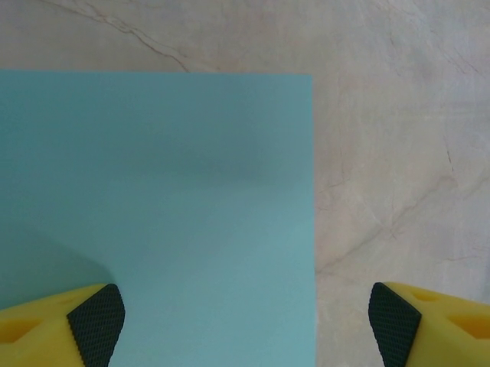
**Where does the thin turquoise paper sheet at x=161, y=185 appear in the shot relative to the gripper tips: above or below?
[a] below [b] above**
b

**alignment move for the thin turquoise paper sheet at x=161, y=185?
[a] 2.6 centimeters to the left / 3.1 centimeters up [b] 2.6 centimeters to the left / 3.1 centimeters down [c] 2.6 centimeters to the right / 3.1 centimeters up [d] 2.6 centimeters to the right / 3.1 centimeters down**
a

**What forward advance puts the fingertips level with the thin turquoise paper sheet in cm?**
1.7 centimeters.

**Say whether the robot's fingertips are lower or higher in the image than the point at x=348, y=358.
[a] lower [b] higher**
b

